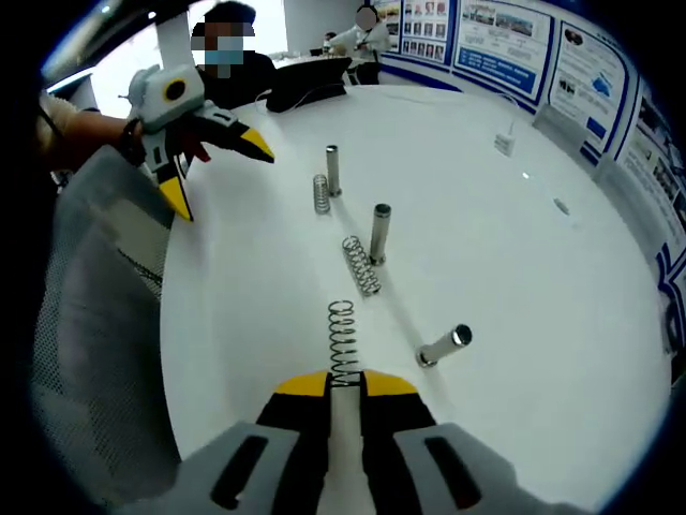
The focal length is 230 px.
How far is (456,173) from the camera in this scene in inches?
10.85

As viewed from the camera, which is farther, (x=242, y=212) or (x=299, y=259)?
(x=242, y=212)

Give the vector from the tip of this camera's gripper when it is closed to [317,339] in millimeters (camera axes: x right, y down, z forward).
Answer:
(-25, -8, 30)

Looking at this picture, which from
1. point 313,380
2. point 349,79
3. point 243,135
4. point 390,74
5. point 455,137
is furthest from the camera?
point 390,74

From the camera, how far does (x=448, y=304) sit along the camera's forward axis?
0.557 ft

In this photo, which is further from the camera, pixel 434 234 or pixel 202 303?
pixel 434 234

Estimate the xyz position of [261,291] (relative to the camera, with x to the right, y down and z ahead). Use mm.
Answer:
(-71, 22, 177)

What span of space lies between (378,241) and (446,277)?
71 mm

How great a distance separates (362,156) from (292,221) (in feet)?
0.499

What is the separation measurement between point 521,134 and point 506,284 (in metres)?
0.639

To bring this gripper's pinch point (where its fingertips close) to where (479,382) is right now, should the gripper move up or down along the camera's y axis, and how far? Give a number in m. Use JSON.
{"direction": "down", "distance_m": 0.027}

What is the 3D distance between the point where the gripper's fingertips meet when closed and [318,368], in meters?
0.032

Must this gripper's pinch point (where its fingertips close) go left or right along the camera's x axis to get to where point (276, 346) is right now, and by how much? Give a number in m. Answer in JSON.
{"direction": "left", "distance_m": 0.056}

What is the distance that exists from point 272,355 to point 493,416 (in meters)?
0.176

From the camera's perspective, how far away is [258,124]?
0.391m

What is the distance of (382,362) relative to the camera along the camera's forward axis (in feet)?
0.482

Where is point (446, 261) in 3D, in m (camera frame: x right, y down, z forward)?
(0.091, -0.003, 0.193)

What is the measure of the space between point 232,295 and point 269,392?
0.285 ft

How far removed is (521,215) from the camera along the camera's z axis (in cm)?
23.5

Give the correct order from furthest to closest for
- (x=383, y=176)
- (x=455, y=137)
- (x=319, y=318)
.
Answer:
(x=455, y=137)
(x=383, y=176)
(x=319, y=318)

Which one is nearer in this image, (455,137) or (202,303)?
(202,303)

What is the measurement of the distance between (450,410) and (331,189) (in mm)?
233

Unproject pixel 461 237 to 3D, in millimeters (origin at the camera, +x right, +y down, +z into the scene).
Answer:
(117, -28, 209)

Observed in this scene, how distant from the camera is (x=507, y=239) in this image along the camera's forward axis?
0.210 meters

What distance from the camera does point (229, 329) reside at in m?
0.158

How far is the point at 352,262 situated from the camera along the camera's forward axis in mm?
191

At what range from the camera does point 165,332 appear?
0.152 m
